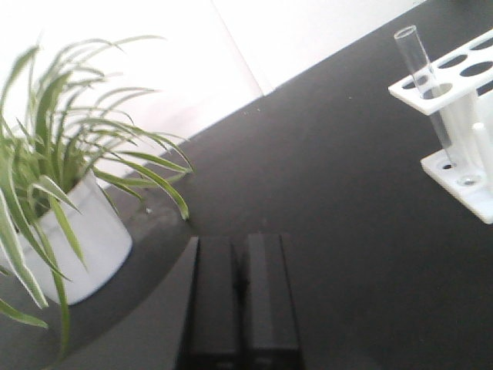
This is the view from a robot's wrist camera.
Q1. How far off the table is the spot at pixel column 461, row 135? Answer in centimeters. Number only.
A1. 5.1

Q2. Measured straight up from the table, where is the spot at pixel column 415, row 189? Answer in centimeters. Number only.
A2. 0.0

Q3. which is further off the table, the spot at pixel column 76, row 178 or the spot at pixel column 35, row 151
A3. spot at pixel column 35, row 151

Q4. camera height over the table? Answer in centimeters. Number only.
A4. 24.1

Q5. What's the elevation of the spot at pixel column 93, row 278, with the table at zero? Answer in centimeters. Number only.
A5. 1.6

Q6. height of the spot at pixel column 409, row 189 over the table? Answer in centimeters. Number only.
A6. 0.0

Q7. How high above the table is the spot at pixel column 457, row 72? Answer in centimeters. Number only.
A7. 9.5

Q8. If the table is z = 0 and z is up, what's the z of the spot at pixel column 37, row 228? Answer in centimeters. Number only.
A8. 12.4

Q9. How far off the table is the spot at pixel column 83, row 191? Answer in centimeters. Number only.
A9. 11.7

